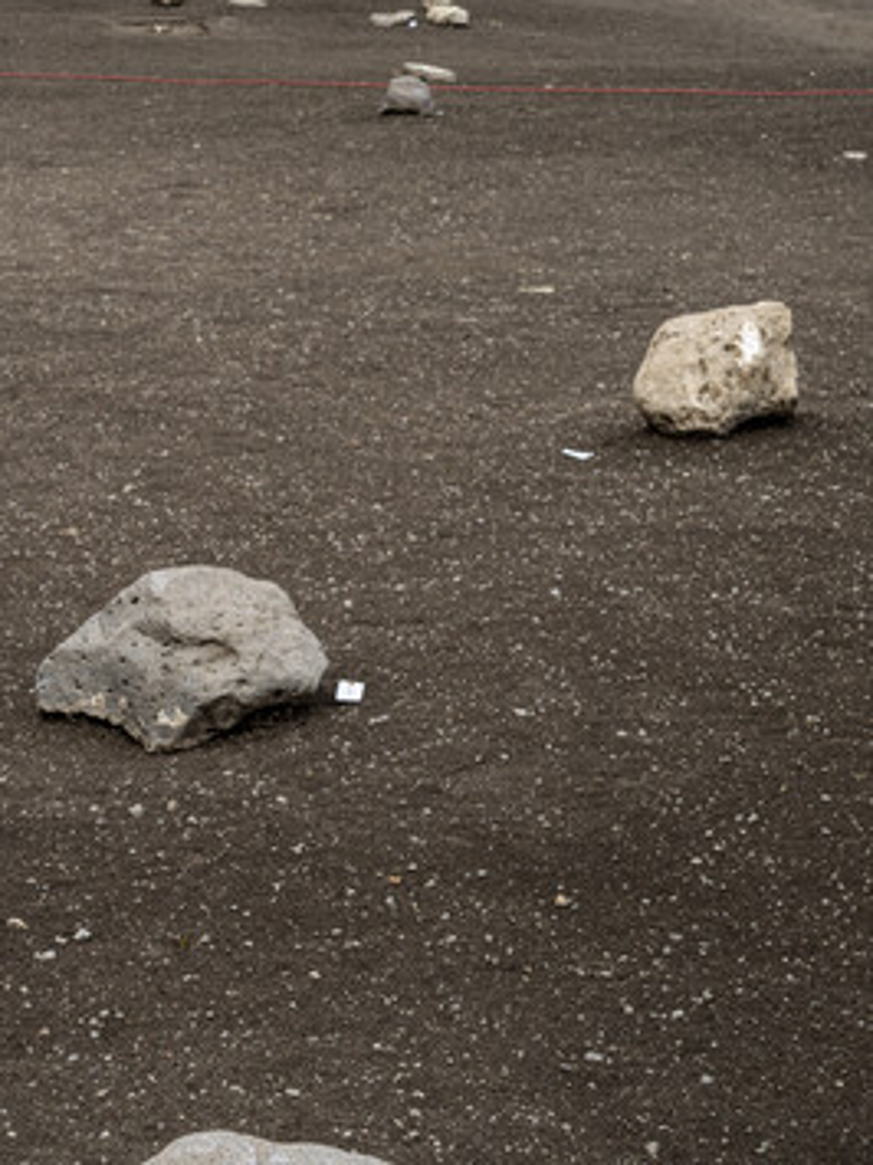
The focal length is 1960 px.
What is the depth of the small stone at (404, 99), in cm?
1201.6
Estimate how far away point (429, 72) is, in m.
13.203
